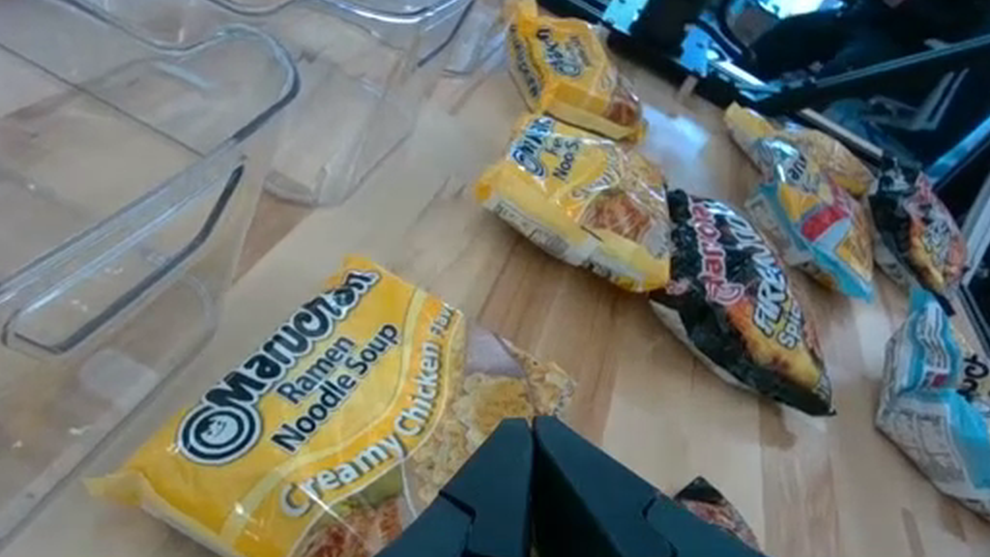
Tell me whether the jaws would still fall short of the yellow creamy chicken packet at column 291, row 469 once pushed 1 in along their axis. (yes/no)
Yes.
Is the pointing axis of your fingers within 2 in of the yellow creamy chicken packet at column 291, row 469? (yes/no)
No.
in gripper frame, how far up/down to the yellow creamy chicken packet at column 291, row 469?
Down 1.7 in.
